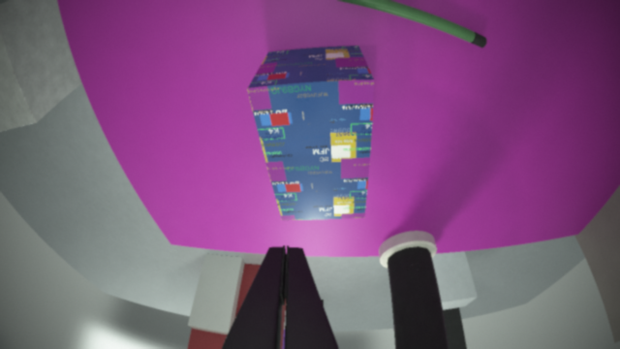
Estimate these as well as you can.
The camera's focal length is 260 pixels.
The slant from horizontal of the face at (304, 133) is 0 degrees.
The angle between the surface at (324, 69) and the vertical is 0 degrees.
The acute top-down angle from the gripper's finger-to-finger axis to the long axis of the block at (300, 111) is 84 degrees.
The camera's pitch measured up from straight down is 44 degrees.
